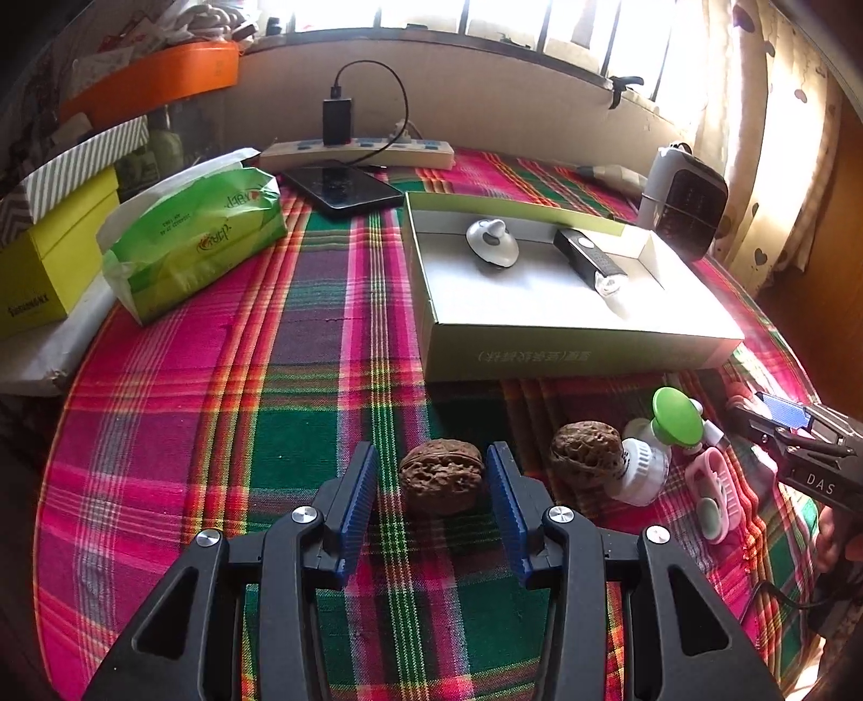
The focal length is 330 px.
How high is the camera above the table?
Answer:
approximately 12.2 cm
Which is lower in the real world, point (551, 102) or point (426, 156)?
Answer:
point (426, 156)
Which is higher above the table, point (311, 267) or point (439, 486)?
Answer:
point (439, 486)
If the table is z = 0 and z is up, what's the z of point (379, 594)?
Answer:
approximately 0.0 cm
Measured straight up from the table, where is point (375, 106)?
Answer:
approximately 6.5 cm
